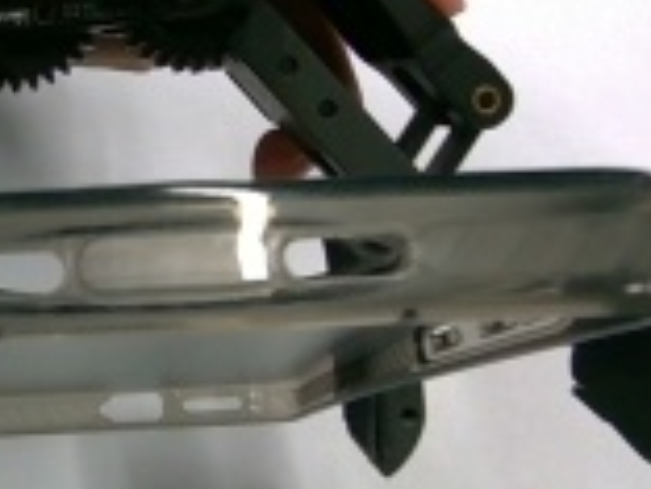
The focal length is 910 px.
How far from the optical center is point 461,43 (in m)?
0.165

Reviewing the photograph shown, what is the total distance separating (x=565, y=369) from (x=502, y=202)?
21.0 centimetres

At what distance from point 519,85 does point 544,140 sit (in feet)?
0.098

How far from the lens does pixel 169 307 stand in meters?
0.062

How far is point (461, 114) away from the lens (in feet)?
0.552

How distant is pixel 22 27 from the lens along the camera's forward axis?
0.142m

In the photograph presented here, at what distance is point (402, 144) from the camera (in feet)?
0.583

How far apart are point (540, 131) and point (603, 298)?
0.273 m

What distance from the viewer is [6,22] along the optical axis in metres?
0.141

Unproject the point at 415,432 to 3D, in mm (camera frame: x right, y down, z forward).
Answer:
(15, 33, 174)

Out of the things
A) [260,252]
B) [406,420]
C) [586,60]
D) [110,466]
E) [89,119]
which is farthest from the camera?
[586,60]

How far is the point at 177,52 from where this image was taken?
0.498 ft

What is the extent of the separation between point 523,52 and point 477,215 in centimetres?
31.2

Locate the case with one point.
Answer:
[202, 273]

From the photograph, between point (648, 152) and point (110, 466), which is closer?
point (110, 466)

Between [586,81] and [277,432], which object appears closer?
[277,432]

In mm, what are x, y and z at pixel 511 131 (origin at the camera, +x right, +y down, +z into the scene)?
(61, -40, 334)

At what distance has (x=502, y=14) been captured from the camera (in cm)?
38.2
